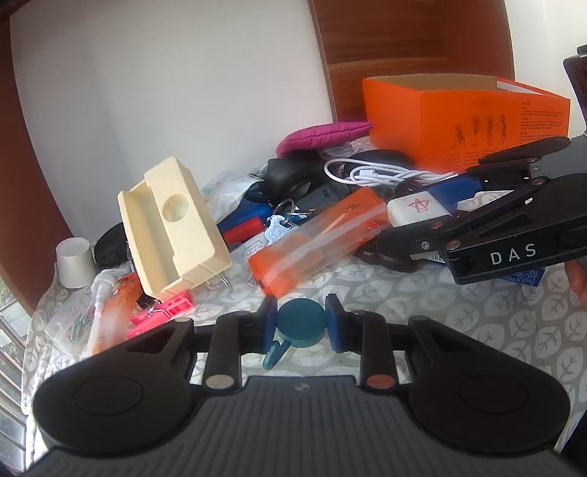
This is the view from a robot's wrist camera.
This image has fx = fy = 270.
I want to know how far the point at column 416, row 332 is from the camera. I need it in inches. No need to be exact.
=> 3 inches
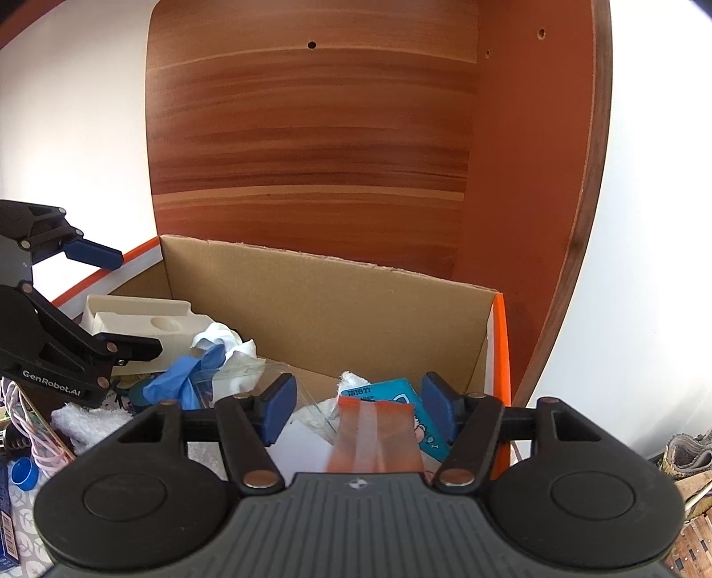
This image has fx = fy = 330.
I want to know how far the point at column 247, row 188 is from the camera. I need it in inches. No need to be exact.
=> 11 inches
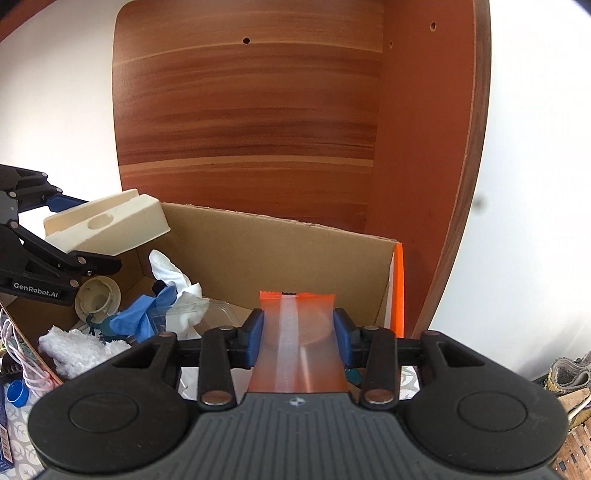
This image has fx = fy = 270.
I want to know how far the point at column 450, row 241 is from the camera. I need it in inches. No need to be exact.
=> 6 inches
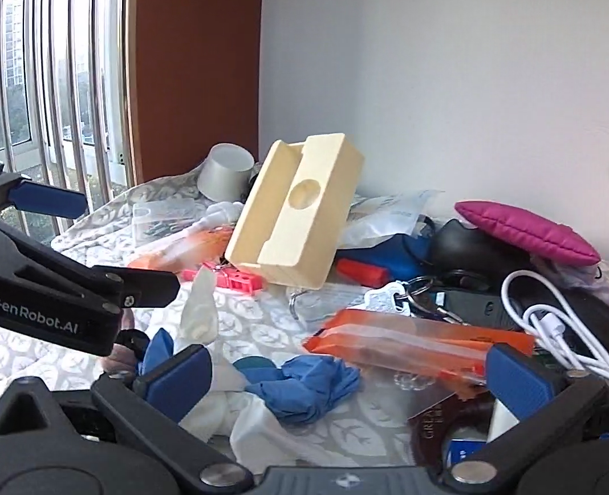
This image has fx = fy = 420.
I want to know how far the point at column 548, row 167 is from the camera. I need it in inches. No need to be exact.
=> 14 inches
